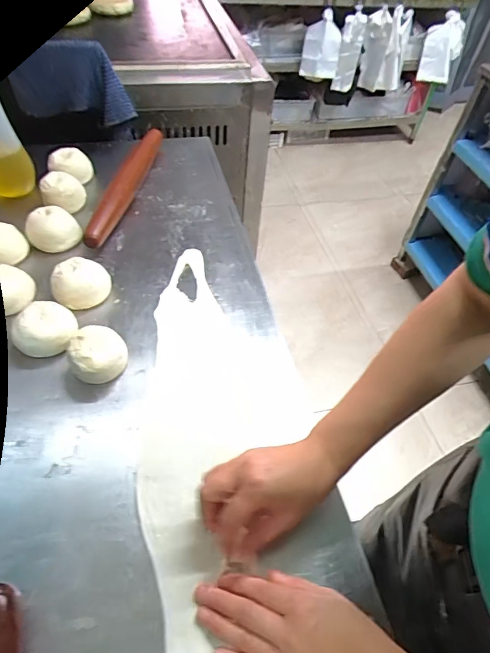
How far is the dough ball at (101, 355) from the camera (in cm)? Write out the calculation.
Opposite edges: (66, 355), (128, 355)
True size ≈ 7.4 cm
Apparent size = 128 - 66 = 62 px
Focal length ≈ 410 px
Depth = focal length · true size / apparent size = 410 · 7.4 / 62 = 48.9 cm
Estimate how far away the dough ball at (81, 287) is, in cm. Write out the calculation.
Opposite edges: (50, 283), (112, 283)
True size ≈ 8.6 cm
Apparent size = 112 - 50 = 62 px
Depth = focal length · true size / apparent size = 410 · 8.6 / 62 = 56.9 cm
